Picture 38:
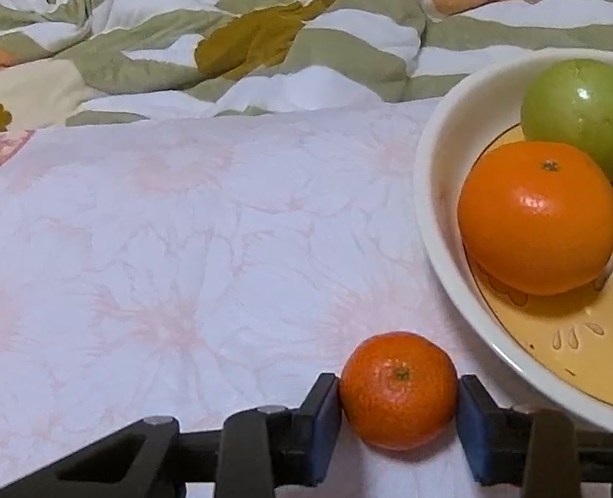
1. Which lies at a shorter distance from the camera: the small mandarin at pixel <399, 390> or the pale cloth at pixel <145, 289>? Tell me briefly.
Should be the small mandarin.
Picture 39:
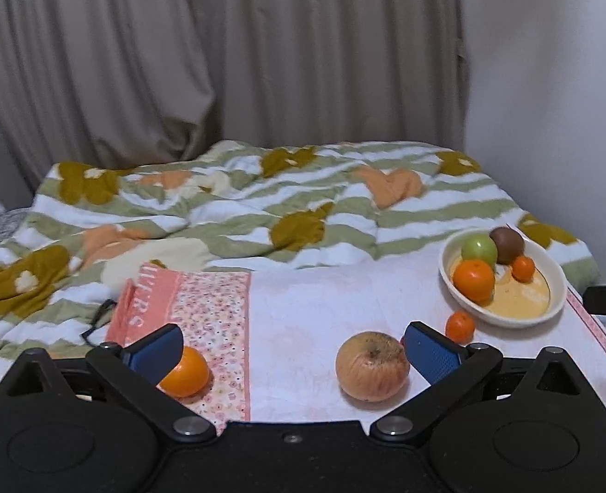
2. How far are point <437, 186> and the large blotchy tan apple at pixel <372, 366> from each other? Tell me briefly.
88.0 cm or so.
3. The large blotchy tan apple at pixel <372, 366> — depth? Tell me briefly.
Somewhere near 29.4 cm.
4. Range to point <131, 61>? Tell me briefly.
Roughly 110.5 cm from the viewpoint.
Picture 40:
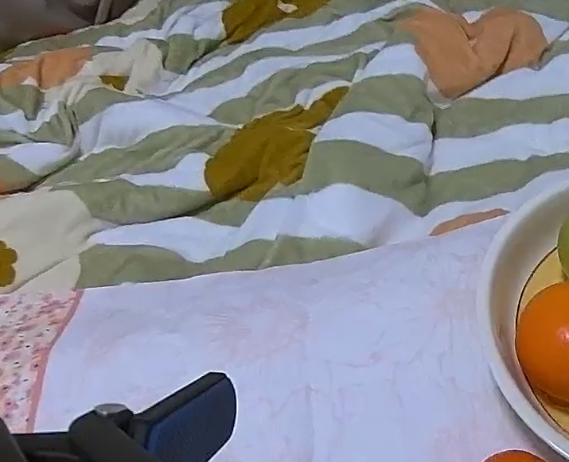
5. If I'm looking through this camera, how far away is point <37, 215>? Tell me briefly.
Close to 73.0 cm.
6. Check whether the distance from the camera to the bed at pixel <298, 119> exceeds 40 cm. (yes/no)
Yes.
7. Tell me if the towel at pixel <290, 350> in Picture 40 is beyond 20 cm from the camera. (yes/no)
Yes.
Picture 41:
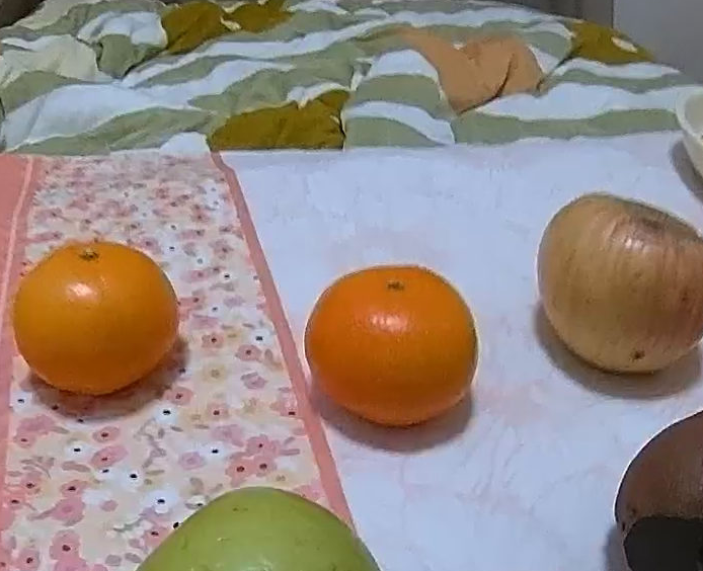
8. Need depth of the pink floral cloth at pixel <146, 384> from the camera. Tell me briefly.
Depth: 26.6 cm.
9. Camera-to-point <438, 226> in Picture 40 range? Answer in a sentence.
The camera is 59.7 cm from point <438, 226> in Picture 40.
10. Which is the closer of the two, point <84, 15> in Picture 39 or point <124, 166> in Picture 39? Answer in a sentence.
Point <84, 15> in Picture 39 is in front.
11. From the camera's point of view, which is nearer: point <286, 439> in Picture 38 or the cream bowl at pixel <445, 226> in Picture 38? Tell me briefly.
Point <286, 439> in Picture 38, it seems.
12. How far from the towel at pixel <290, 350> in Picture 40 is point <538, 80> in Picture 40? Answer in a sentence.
I'd say 62.1 cm.
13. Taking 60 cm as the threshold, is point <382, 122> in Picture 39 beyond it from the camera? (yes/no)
Yes.
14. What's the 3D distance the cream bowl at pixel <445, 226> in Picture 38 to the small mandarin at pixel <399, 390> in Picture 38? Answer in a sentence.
The distance is about 6.9 cm.
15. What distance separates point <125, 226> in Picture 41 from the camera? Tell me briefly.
35.1 cm.
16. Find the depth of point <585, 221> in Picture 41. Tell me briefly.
Somewhere near 26.7 cm.
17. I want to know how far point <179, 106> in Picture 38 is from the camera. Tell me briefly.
Roughly 59.8 cm from the viewpoint.
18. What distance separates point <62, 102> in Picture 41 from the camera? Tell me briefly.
Approximately 86.8 cm.
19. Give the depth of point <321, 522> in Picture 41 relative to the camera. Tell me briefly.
Approximately 13.4 cm.
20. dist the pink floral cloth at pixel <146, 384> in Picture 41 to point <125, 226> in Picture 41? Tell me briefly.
Somewhere around 11.2 cm.
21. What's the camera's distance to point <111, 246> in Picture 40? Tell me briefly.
Roughly 69.8 cm.
